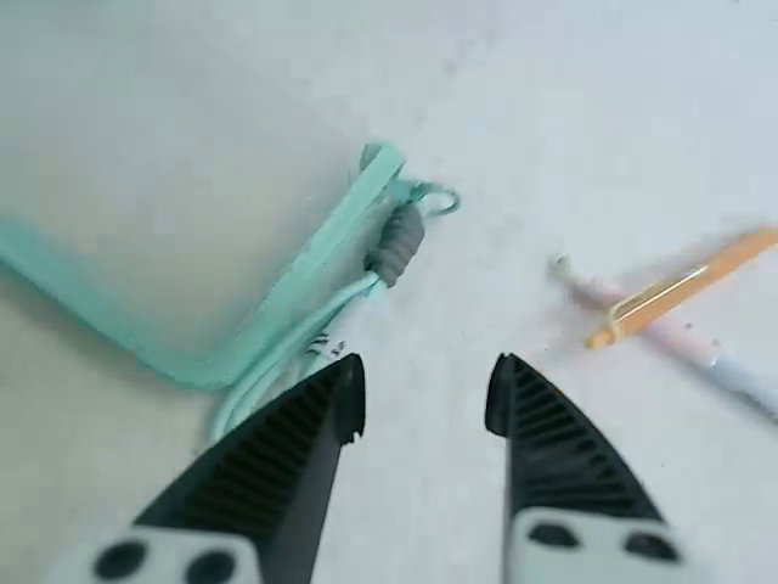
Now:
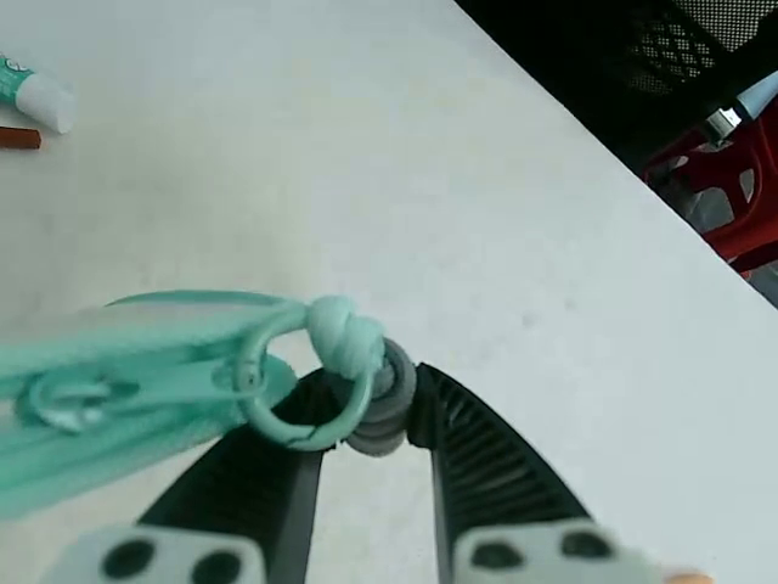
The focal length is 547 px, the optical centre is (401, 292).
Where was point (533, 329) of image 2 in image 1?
[518, 71]
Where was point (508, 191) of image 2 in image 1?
out of view
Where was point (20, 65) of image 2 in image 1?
out of view
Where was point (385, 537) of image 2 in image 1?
[430, 343]
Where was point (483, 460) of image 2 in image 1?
on the gripper
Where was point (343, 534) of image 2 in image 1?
[380, 355]
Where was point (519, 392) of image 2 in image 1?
[528, 146]
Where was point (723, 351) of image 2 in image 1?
[751, 33]
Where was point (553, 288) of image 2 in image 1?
[527, 19]
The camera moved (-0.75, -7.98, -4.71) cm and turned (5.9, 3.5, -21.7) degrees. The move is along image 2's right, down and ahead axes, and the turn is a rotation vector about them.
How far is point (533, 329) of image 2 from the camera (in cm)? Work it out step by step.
In image 1: (518, 71)
Lens distortion: small
Without the rotation = (518, 71) rotated by (-5.9, -3.5, 21.7) degrees = (541, 185)
Parallax in y = 185 - 329 = -144 px
Pixels from centre = 185 - 292 = -107 px
Depth = (focal length · move down - pixels from centre · move ahead) / parallax = (547 · (-7.98) - (-107) · (-4.71)) / (-144) = (-4365.06 - 503.97) / (-144) = -4869.03 / (-144) = 33.8 cm
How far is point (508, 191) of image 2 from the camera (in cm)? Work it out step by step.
In image 1: out of view, so can't triangulate
Depth by eye ≈ 35.8 cm
